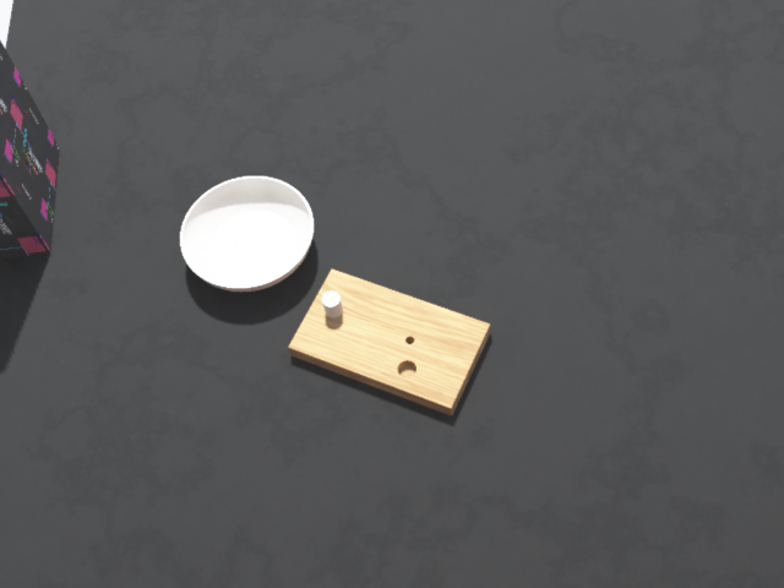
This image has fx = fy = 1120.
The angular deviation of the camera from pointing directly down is 31 degrees.
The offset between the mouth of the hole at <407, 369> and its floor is 0.3 inches.
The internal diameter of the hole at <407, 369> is 0.7 inches.
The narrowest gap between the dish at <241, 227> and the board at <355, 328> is 1.1 inches.
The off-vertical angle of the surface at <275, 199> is 41 degrees.
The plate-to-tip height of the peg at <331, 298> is 0.8 inches.
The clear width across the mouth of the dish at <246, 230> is 4.8 inches.
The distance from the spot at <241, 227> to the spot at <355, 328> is 6.7 inches.
